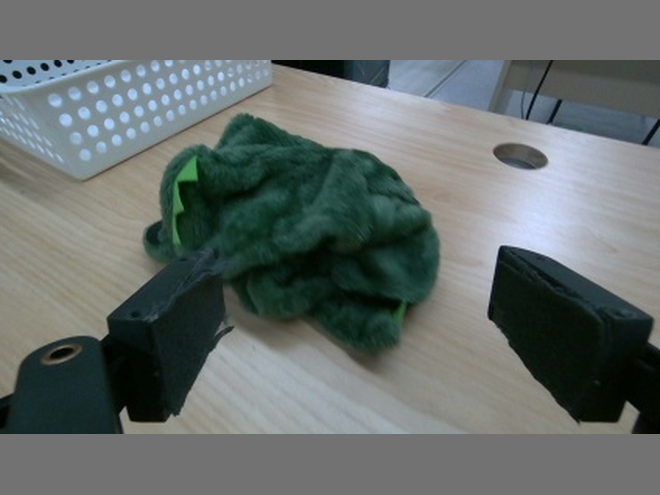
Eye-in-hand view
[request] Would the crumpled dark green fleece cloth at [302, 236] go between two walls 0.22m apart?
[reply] yep
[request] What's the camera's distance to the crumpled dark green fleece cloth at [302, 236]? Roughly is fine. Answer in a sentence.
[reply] From the viewpoint of this photo, the crumpled dark green fleece cloth at [302, 236] is 0.18m away.
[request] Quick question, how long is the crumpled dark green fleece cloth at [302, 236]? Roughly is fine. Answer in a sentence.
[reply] The length of the crumpled dark green fleece cloth at [302, 236] is about 0.17m.
